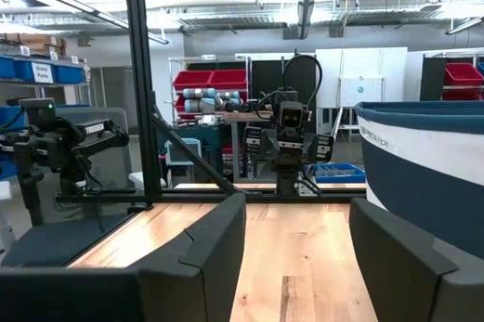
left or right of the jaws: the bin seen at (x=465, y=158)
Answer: right
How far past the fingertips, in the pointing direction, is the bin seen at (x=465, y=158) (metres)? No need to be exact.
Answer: 0.07
